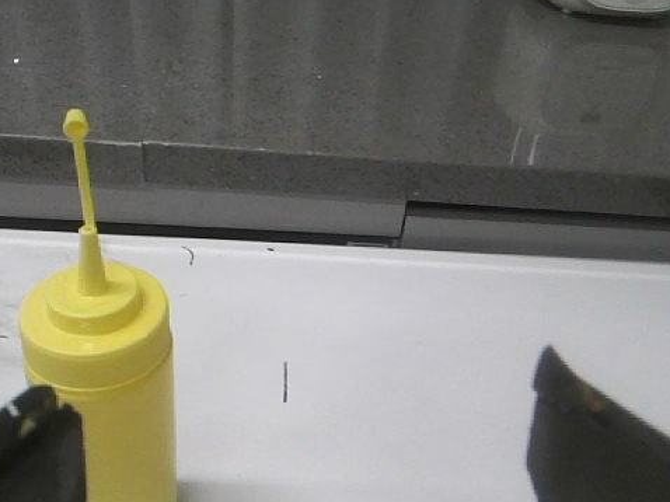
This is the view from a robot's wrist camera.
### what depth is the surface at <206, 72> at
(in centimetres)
67 centimetres

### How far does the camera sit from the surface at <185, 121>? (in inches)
23 inches

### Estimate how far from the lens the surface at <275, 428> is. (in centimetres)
45 centimetres

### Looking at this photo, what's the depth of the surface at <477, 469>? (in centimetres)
44 centimetres

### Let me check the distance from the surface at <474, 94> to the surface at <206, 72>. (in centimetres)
26 centimetres

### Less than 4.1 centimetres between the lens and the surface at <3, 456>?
no

